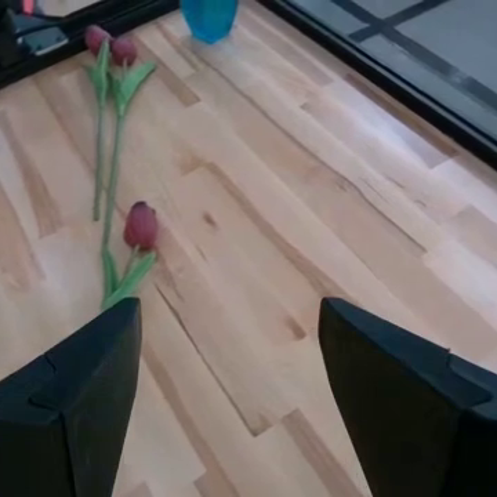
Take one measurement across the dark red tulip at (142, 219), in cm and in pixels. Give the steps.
True size ≈ 4.4 cm
Edge pixels: (137, 248), (146, 204)
Size in pixels = √((146 - 137)² + (248 - 204)²) = 45 px
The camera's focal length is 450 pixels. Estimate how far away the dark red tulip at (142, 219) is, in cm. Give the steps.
Depth = focal length × true size / size in pixels = 450 × 4.4 / 45 = 44.0 cm
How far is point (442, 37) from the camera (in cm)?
187.9
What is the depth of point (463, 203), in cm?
44.5
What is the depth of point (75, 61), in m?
0.645
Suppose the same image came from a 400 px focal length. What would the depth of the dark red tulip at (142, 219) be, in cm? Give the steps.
Depth = focal length × true size / size in pixels = 400 × 4.4 / 45 = 39.1 cm
